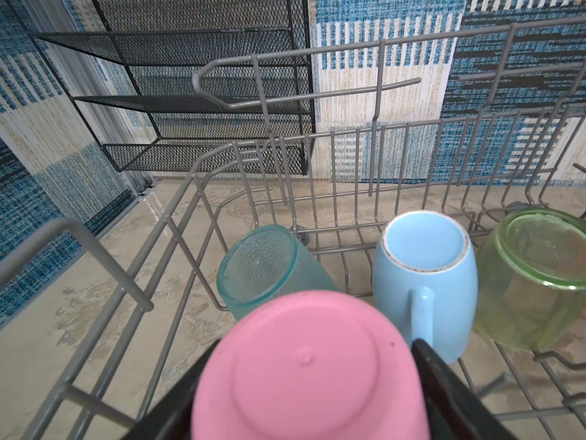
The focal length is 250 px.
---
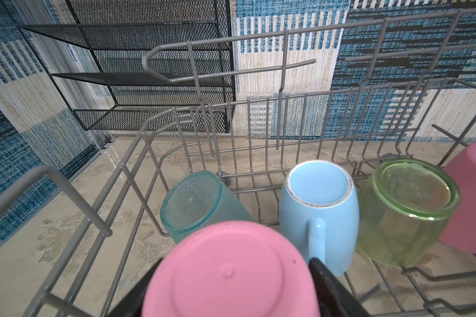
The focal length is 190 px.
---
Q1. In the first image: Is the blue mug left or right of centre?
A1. right

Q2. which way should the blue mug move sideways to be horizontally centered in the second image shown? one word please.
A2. left

